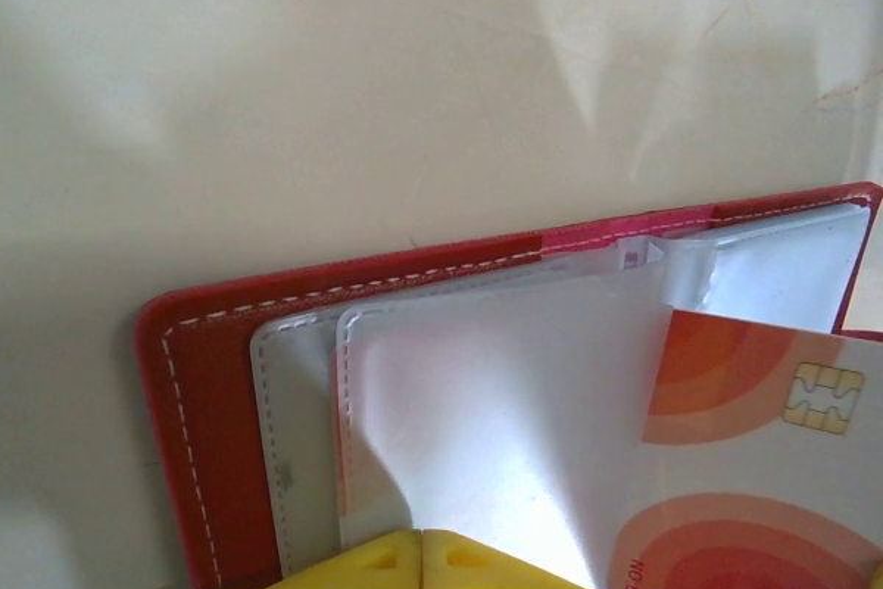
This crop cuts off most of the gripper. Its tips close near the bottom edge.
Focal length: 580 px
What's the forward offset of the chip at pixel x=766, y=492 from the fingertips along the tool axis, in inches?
0.2 in
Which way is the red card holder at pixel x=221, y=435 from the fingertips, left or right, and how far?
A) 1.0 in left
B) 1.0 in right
A
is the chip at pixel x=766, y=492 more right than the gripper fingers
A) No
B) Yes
B
